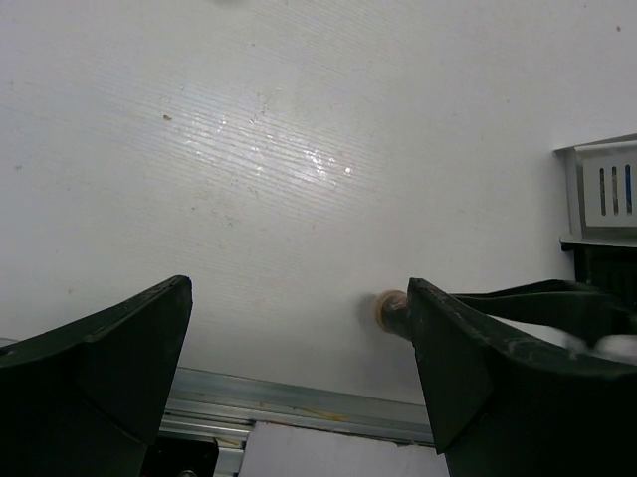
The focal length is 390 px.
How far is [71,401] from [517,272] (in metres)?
0.456

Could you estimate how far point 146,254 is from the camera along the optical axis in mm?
332

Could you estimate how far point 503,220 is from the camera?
42.9 cm

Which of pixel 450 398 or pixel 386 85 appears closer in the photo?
pixel 450 398

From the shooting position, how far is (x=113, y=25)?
0.318 metres

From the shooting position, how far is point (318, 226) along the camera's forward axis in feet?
1.222

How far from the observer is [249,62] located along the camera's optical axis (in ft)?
1.144

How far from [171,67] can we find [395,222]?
0.250 metres

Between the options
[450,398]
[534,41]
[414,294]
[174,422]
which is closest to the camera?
[450,398]

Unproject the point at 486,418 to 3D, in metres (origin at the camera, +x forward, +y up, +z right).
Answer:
(0.081, -0.037, 0.037)

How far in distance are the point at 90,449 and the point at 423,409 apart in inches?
15.53

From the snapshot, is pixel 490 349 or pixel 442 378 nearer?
pixel 490 349

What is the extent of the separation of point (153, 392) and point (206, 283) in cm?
23.5

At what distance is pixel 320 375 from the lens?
0.380 m

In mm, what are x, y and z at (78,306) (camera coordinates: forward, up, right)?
(320, -53, -192)

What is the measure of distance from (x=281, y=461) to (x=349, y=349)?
123 millimetres

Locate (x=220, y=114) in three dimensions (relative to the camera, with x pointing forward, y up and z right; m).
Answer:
(0.344, 0.113, -0.080)

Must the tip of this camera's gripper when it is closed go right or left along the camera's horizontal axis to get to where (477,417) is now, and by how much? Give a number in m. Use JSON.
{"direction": "right", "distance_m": 0.042}

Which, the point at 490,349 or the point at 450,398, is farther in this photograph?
the point at 450,398

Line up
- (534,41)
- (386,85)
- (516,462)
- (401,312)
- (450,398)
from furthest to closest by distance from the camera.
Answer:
(534,41) → (386,85) → (401,312) → (450,398) → (516,462)

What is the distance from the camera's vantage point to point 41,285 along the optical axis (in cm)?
31.2

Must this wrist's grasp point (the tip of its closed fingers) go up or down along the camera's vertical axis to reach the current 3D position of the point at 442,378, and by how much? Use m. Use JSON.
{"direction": "down", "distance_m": 0.021}

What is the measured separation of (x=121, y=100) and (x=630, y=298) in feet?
1.703

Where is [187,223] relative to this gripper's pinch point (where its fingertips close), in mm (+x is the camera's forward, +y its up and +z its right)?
(191, 34, -102)

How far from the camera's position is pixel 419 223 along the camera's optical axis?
40.2cm

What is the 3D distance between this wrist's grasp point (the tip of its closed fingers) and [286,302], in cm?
22.2

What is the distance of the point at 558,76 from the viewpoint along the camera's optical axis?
1.450 ft
